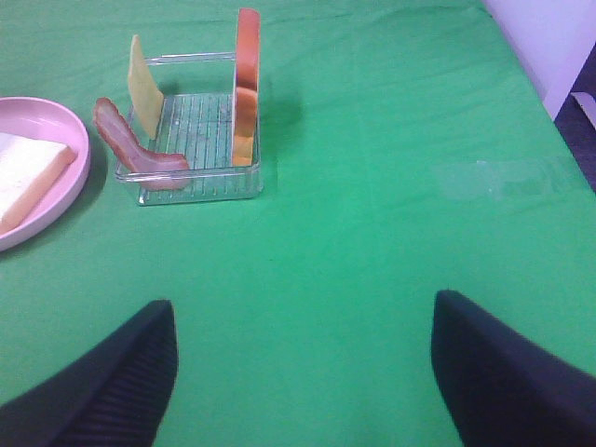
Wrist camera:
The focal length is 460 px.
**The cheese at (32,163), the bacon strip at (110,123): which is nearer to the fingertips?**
The bacon strip.

